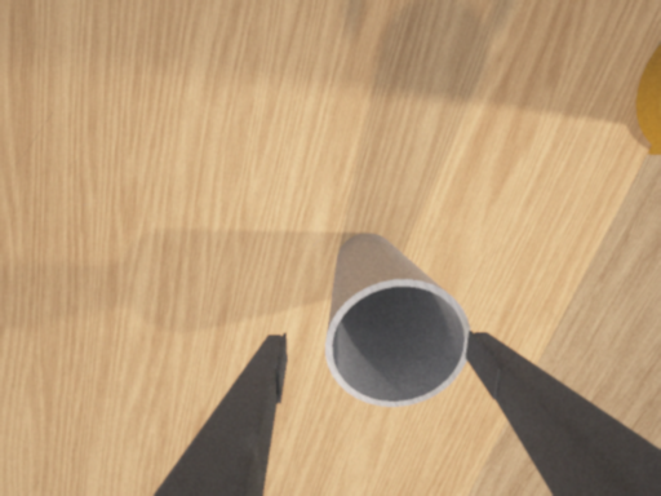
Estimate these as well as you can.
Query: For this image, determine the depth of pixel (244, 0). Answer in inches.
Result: Its depth is about 8.1 inches.
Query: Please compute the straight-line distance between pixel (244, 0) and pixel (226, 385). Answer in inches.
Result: 11.0 inches or so.
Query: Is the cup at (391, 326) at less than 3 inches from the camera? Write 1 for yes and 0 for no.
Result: 0
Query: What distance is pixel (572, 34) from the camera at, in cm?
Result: Estimated at 21.7 centimeters.
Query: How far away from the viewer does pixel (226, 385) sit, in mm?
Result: The camera is 289 millimeters from pixel (226, 385).
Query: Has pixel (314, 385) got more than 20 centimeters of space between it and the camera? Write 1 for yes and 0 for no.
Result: 1
